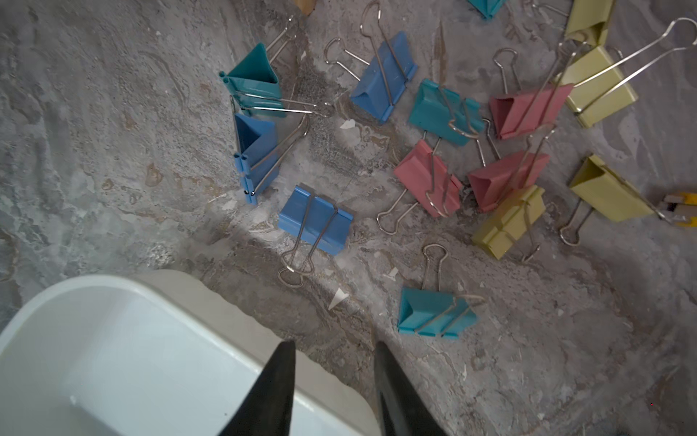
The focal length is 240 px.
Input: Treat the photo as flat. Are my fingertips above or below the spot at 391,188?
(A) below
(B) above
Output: (A)
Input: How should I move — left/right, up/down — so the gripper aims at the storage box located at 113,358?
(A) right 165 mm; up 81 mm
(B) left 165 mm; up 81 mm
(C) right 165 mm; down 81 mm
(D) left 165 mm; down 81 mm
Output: (D)
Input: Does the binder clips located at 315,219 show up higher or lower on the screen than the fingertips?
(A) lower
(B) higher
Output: (B)
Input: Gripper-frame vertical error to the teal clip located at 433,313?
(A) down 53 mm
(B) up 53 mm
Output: (A)
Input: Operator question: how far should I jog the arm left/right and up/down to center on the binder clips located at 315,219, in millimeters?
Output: left 16 mm; up 4 mm
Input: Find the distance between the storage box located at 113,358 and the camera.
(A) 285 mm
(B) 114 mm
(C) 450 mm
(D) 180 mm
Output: (D)
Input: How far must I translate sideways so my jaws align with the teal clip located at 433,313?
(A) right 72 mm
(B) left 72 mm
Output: (A)
